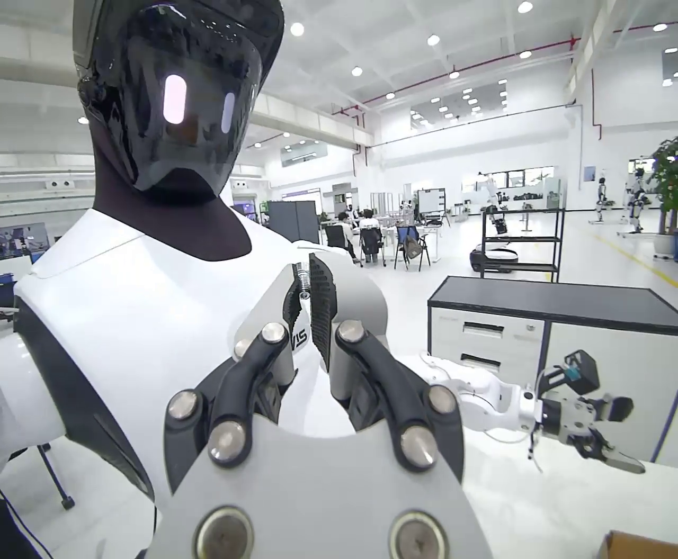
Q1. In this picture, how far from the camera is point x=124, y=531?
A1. 110.7 centimeters, roughly.

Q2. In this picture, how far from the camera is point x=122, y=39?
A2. 17.6 centimeters, roughly.

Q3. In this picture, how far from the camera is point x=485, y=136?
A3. 601.4 centimeters, roughly.

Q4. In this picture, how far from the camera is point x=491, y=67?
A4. 533.9 centimeters, roughly.

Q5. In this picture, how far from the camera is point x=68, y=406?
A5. 18.0 centimeters, roughly.

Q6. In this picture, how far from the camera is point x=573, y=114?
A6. 500.1 centimeters, roughly.

